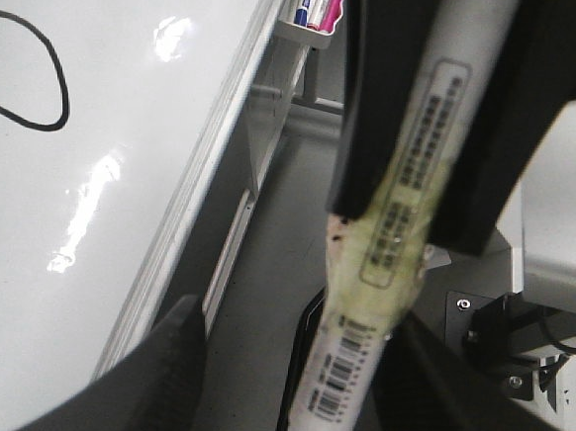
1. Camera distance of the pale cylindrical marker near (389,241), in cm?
8.8 centimeters
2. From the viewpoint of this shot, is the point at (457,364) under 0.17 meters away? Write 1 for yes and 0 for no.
1
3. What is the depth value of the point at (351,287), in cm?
9.1 centimeters
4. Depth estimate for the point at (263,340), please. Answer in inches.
45.5 inches
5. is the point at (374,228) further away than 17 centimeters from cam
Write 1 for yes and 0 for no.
0
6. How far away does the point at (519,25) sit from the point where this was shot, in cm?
7.4 centimeters
